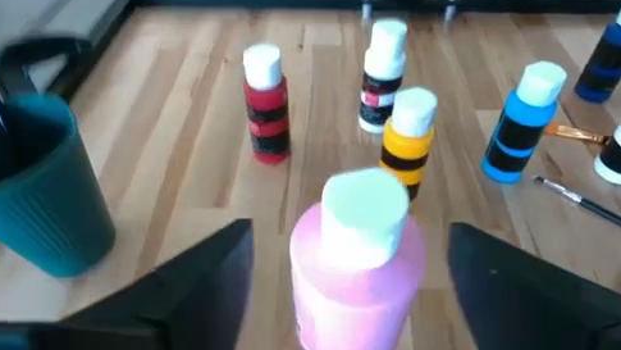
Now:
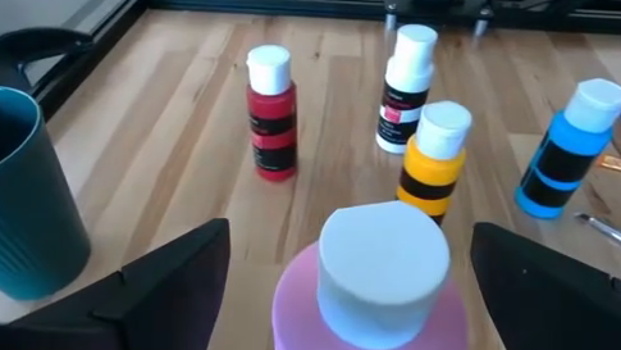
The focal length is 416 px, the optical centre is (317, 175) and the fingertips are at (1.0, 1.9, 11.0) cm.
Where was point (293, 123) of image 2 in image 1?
[285, 112]
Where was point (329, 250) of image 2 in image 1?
[335, 205]
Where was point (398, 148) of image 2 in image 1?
[378, 128]
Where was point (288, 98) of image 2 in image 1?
[281, 90]
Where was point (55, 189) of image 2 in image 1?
[87, 182]
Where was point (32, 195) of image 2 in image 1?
[73, 187]
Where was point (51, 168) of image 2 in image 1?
[83, 165]
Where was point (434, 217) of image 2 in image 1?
[410, 186]
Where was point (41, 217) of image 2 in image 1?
[79, 205]
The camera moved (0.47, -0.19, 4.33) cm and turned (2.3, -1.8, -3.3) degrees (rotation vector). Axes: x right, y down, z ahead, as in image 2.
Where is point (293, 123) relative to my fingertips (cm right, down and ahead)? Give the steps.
Match in image 1: (285, 112)
Lens distortion: small
Corrected for the turn = (285, 112) rotated by (-2.3, 1.8, 3.3) degrees = (301, 128)
Parallax in x = 301 - 293 = 8 px, too small to triangulate
Estimated depth ≈ 29.3 cm
Right of the camera = (x - centre x) * depth / focal length = (293 - 317) * 29.3 / 416 = -1.7 cm
Down from the camera = (y - centre y) * depth / focal length = (123 - 175) * 29.3 / 416 = -3.7 cm
From the fingertips = (right, down, depth) - fingertips = (-1.7, -3.7, 29.3) - (1.0, 1.9, 11.0) = (-2.7, -5.6, 18.3) cm
Is that point where the fingertips would close? no
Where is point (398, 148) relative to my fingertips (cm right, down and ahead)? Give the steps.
Match in image 1: (378, 128)
Lens distortion: small
Corrected for the turn = (378, 128) rotated by (-2.3, 1.8, 3.3) degrees = (393, 149)
Parallax in x = 393 - 398 = -5 px, too small to triangulate
Estimated depth ≈ 33.6 cm
Right of the camera = (x - centre x) * depth / focal length = (398 - 317) * 33.6 / 416 = 6.5 cm
Down from the camera = (y - centre y) * depth / focal length = (148 - 175) * 33.6 / 416 = -2.2 cm
From the fingertips = (right, down, depth) - fingertips = (6.5, -2.2, 33.6) - (1.0, 1.9, 11.0) = (5.5, -4.1, 22.6) cm
Is that point where the fingertips would close? no
